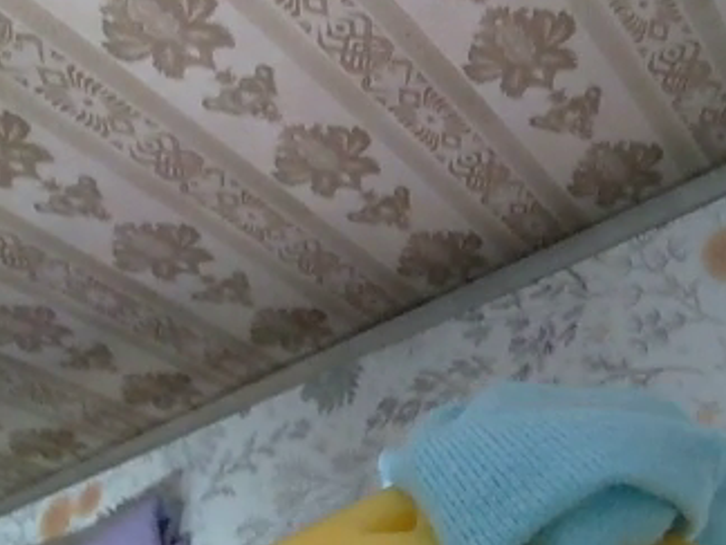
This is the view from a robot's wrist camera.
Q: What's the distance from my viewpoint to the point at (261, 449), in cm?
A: 69.6 centimeters
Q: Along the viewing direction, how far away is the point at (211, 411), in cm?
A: 75.3 centimeters
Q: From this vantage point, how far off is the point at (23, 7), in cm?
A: 44.0 centimeters
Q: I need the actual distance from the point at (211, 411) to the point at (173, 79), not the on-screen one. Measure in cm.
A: 34.8 centimeters
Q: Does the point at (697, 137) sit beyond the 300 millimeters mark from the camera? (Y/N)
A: Y
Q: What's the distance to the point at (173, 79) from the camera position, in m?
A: 0.484 meters
